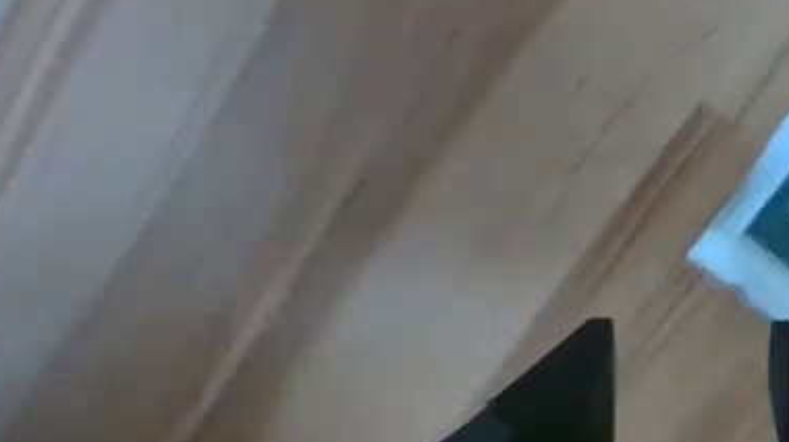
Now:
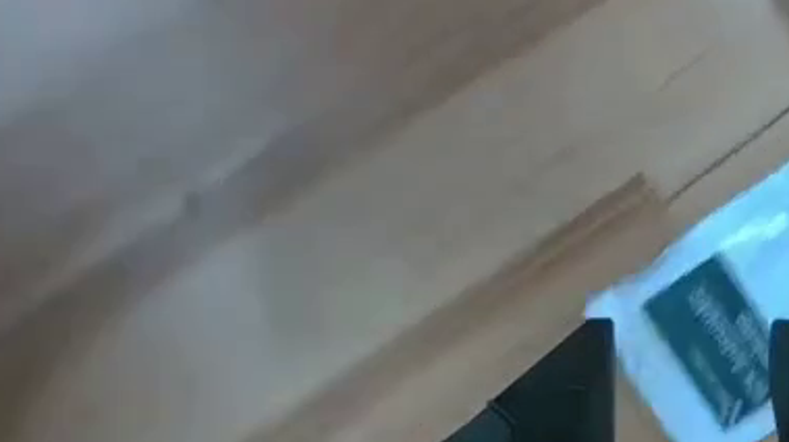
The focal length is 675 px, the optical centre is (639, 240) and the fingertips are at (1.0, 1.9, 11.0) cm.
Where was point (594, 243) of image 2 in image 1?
[680, 185]
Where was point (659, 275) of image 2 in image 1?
[754, 194]
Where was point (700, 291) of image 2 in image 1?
out of view
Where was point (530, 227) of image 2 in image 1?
[612, 191]
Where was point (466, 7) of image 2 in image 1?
out of view
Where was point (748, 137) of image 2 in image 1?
out of view
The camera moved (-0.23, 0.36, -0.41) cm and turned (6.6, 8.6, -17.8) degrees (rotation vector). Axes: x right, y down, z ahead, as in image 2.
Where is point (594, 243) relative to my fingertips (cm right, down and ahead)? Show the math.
Same point in image 1: (680, 185)
Lens distortion: small
Corrected for the turn = (680, 185) rotated by (-6.6, -8.6, 17.8) degrees = (583, 261)
Shift in y = 261 − 243 = 18 px
Pixels from centre = 261 − 240 = 21 px
Depth = (focal length × move down − pixels from centre × move ahead) / shift = (675 × 0.36 − 21 × (-0.41)) / 18 = (243 − (-8.61)) / 18 = 251.61 / 18 = 14.0 cm
Right of the camera = (x − centre x) × depth / focal length = (594 − 639) × 14.0 / 675 = -0.9 cm
Down from the camera = (y − centre y) × depth / focal length = (243 − 240) × 14.0 / 675 = 0.1 cm
Offset = (right, down, depth) − fingertips = (-0.9, 0.1, 14.0) − (1.0, 1.9, 11.0) = (-1.9, -1.8, 3.0) cm
Between the fingers? no
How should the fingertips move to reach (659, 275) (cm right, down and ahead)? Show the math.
Same point in image 1: (754, 194)
Lens distortion: small
Corrected for the turn = (754, 194) rotated by (-6.6, -8.6, 17.8) degrees = (650, 292)
Shift in y = 292 − 275 = 17 px
Pixels from centre = 292 − 240 = 52 px
Depth = (focal length × move down − pixels from centre × move ahead) / shift = (675 × 0.36 − 52 × (-0.41)) / 17 = (243 − (-21.32)) / 17 = 264.32 / 17 = 15.5 cm
Right of the camera = (x − centre x) × depth / focal length = (659 − 639) × 15.5 / 675 = 0.5 cm
Down from the camera = (y − centre y) × depth / focal length = (275 − 240) × 15.5 / 675 = 0.8 cm
Offset = (right, down, depth) − fingertips = (0.5, 0.8, 15.5) − (1.0, 1.9, 11.0) = (-0.5, -1.1, 4.5) cm
Between the fingers? no
